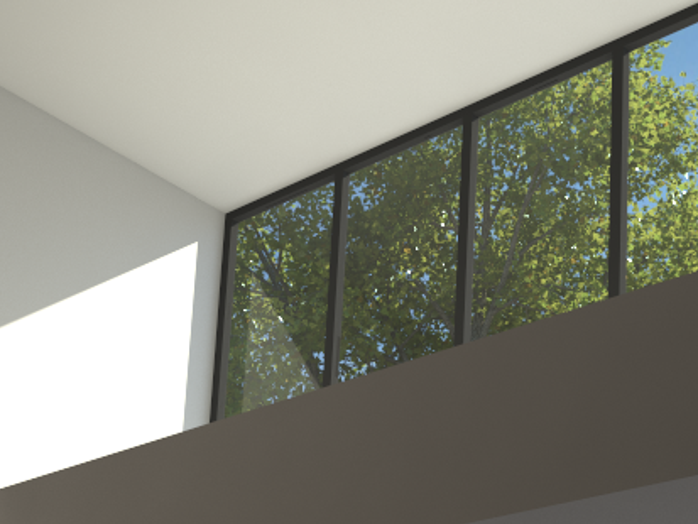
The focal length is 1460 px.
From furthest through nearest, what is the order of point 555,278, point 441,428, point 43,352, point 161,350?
1. point 161,350
2. point 43,352
3. point 555,278
4. point 441,428

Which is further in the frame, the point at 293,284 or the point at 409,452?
the point at 293,284

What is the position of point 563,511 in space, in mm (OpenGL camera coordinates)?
(526, -591, -3548)

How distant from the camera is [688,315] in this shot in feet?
11.4

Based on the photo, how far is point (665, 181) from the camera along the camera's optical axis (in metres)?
6.74

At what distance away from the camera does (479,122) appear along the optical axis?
7.70 m

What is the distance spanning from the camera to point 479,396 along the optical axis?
12.5 feet

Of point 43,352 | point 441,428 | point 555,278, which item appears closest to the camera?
point 441,428

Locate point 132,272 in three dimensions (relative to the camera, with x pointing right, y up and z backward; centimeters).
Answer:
(-117, -7, -816)

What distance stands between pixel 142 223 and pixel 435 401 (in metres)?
4.64

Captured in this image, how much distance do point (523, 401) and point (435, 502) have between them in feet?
1.14

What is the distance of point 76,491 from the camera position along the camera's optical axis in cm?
488

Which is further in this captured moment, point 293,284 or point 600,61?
point 293,284

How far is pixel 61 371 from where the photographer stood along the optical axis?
7583 millimetres

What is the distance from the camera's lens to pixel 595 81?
7.26 metres

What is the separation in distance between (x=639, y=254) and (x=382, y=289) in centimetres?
154

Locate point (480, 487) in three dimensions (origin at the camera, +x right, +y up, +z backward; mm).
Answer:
(334, -554, -3690)

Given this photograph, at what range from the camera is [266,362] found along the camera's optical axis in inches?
321

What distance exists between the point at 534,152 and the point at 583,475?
4.01 m

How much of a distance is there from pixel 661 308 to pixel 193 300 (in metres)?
5.17

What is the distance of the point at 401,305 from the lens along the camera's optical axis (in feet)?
24.9

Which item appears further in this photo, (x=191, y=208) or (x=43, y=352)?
(x=191, y=208)

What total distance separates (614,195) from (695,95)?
0.53m
